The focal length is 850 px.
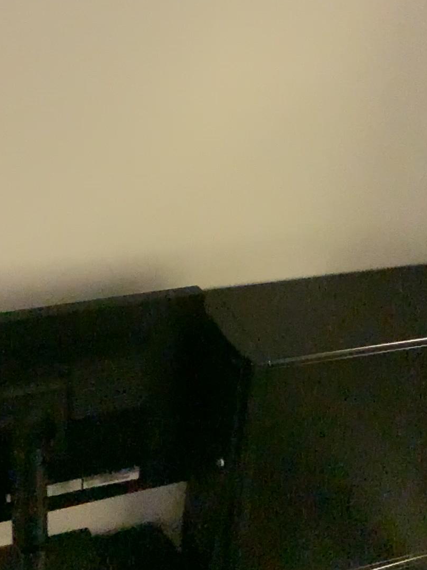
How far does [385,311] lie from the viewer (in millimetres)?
1454

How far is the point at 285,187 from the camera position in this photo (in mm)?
1317

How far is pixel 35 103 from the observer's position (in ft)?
3.65

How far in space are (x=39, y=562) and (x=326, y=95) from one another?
0.86 meters

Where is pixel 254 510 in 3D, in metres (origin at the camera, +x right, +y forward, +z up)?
(0.07, 1.46, -0.37)

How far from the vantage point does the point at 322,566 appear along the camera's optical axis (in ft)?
5.04

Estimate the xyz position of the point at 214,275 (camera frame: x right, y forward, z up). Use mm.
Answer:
(2, 1352, 16)

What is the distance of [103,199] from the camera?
3.99ft

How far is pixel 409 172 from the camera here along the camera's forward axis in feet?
4.57

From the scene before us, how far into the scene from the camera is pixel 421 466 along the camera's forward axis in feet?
5.14

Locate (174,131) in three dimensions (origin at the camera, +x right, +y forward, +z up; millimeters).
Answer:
(-56, 1205, 220)

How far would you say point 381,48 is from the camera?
4.12ft

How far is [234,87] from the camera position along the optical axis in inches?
47.3
